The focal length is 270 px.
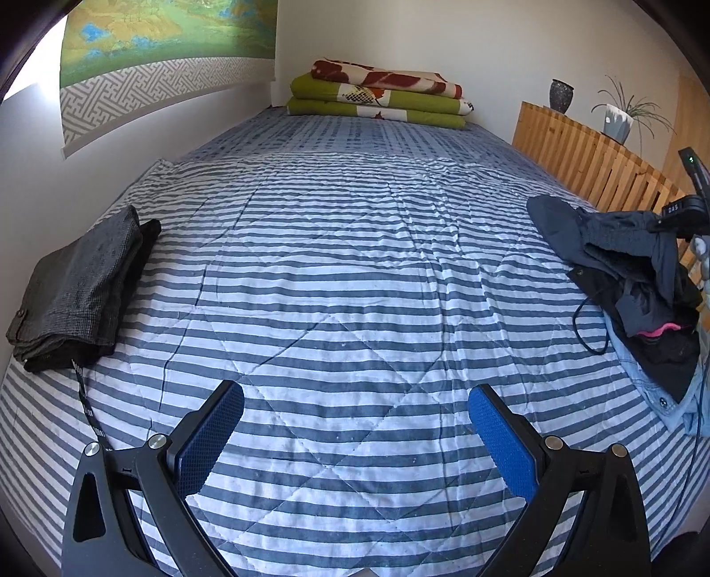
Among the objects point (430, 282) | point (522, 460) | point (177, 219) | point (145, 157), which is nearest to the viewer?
point (522, 460)

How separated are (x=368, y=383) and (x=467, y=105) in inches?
60.07

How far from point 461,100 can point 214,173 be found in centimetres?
128.4

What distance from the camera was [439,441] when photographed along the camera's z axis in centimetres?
21.1

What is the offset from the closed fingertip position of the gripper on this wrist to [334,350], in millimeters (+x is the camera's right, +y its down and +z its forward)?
(-20, 16, 140)

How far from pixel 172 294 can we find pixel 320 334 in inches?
8.35

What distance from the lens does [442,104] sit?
109.0 cm

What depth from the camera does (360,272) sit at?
34.5 centimetres

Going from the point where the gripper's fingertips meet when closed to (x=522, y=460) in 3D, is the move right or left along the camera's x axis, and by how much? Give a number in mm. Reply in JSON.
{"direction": "right", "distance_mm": 52}

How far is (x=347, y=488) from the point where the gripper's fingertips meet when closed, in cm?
12.7

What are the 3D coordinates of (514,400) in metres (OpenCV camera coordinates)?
(0.165, 0.103, 0.235)

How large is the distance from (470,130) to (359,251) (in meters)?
1.34

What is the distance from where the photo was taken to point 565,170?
0.80 m

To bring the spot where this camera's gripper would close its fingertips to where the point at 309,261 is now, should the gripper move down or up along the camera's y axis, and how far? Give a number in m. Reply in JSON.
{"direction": "up", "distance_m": 0.087}

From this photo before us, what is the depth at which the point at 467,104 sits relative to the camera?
1.09m

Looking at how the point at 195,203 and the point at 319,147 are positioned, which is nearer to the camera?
the point at 195,203

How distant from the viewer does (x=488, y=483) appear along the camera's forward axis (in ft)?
0.59

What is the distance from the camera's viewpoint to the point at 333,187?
1.687 ft

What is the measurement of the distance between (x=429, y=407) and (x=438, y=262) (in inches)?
8.13

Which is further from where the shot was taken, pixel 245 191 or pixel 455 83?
pixel 455 83

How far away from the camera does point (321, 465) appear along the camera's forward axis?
196 millimetres

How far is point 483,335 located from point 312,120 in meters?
1.17

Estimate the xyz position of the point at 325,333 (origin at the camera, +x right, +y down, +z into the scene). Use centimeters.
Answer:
(-3.1, 3.5, 28.4)

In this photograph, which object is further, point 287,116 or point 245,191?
point 287,116

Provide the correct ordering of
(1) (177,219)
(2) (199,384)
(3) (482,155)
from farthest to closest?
(3) (482,155) → (1) (177,219) → (2) (199,384)

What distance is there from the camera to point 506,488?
0.17m

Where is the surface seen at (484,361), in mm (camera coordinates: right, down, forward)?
(140, 66, 266)
